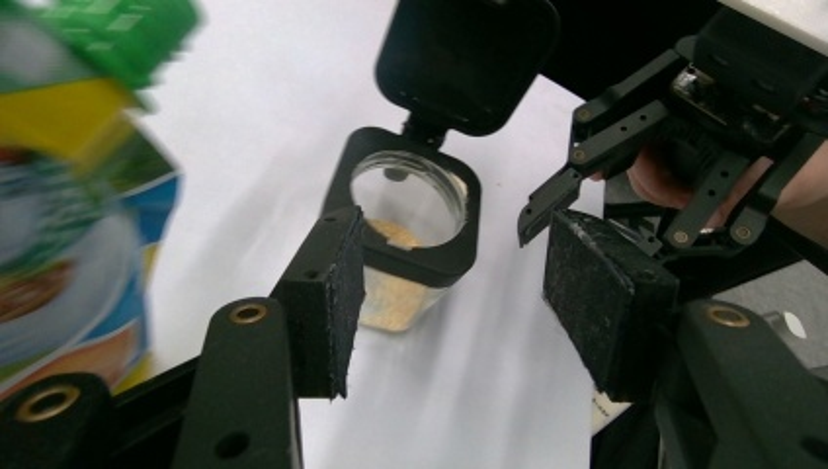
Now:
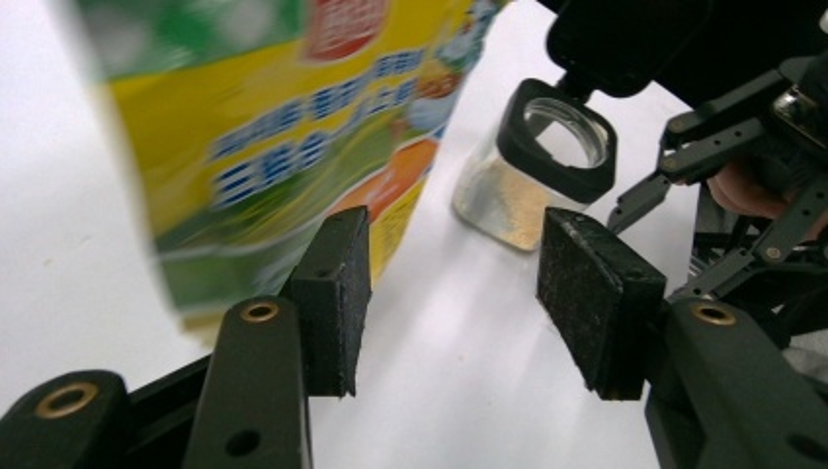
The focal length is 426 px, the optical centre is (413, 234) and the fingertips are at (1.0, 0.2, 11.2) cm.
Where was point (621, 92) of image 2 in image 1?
[481, 130]
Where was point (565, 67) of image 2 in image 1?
[407, 107]
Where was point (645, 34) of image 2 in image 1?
[492, 60]
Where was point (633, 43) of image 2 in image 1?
[481, 72]
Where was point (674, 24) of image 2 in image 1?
[523, 46]
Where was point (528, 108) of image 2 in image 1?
[363, 167]
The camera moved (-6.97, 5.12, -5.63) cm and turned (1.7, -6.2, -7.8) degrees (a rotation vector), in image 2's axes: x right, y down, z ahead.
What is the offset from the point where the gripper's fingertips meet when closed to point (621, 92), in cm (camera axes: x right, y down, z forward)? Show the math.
In image 1: (481, 130)
Lens distortion: small
Corrected for the turn = (481, 130) rotated by (-1.7, 6.2, 7.8) degrees = (542, 154)
Parallax in x = 542 - 621 = -79 px
Pixels from centre = 542 - 413 = 129 px
Depth = (focal length * move right - pixels from centre * move ahead) / parallax = (426 * (-6.97) - 129 * (-5.63)) / (-79) = (-2969.22 - (-726.27)) / (-79) = -2242.95 / (-79) = 28.4 cm
Right of the camera ~ 14.0 cm
Down from the camera ~ -9.6 cm
Offset = (right, down, depth) - fingertips = (14.0, -9.6, 28.4) - (1.0, 0.2, 11.2) = (13.0, -9.8, 17.2) cm
Between the fingers? no
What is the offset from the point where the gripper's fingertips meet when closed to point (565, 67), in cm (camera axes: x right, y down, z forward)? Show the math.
In image 1: (407, 107)
Lens distortion: small
Corrected for the turn = (407, 107) rotated by (-1.7, 6.2, 7.8) degrees = (469, 123)
Parallax in x = 469 - 565 = -96 px
Pixels from centre = 469 - 413 = 56 px
Depth = (focal length * move right - pixels from centre * move ahead) / parallax = (426 * (-6.97) - 56 * (-5.63)) / (-96) = (-2969.22 - (-315.28)) / (-96) = -2653.94 / (-96) = 27.6 cm
Right of the camera = (x - centre x) * depth / focal length = (565 - 413) * 27.6 / 426 = 9.8 cm
Down from the camera = (y - centre y) * depth / focal length = (67 - 234) * 27.6 / 426 = -10.8 cm
Offset = (right, down, depth) - fingertips = (9.8, -10.8, 27.6) - (1.0, 0.2, 11.2) = (8.8, -11.0, 16.4) cm
Between the fingers? no
